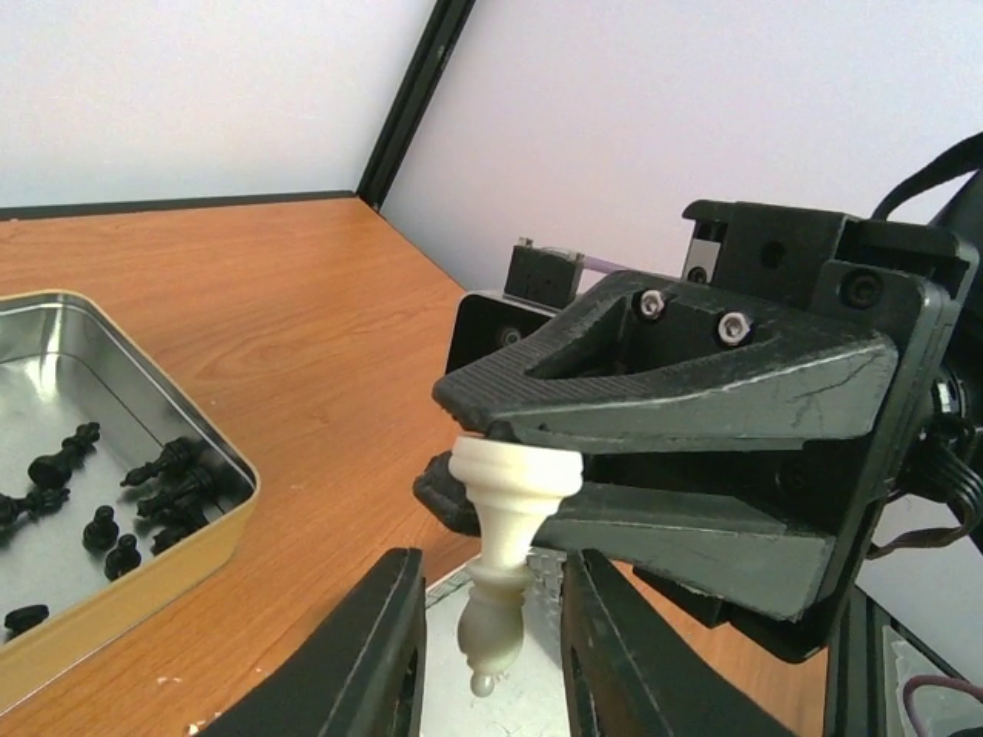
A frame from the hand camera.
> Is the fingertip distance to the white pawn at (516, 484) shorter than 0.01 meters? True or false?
False
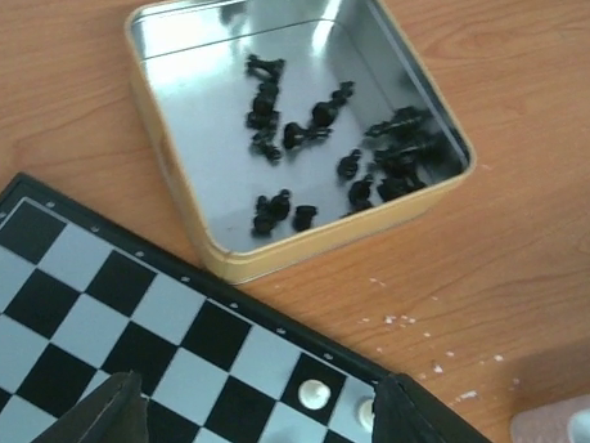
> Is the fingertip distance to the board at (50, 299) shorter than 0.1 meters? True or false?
False
